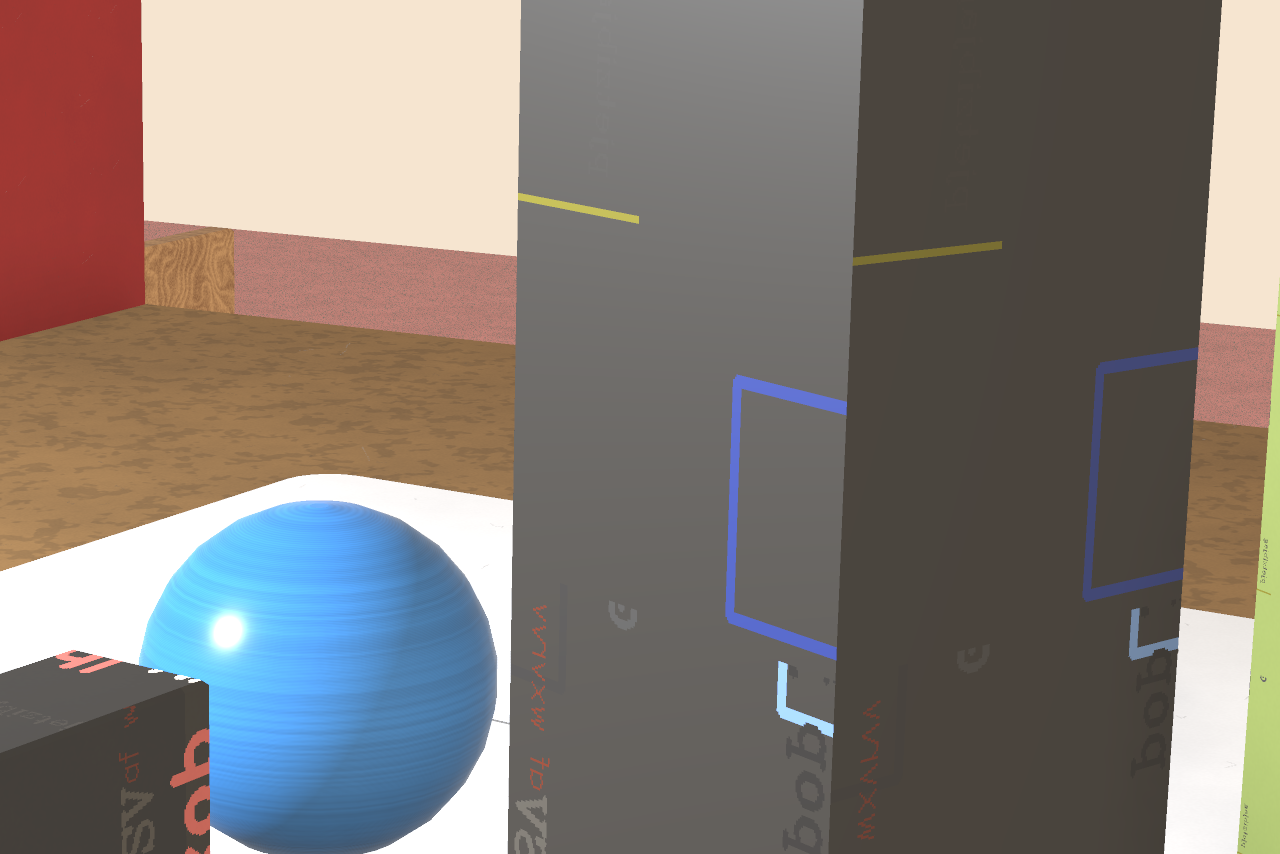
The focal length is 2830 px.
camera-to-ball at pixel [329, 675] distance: 52.3 cm
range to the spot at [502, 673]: 64.2 cm
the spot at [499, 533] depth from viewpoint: 81.3 cm
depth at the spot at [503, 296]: 513.0 cm
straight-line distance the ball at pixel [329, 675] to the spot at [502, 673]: 12.2 cm
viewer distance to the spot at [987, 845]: 38.2 cm
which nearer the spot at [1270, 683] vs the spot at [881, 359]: the spot at [881, 359]
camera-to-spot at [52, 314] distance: 113.0 cm
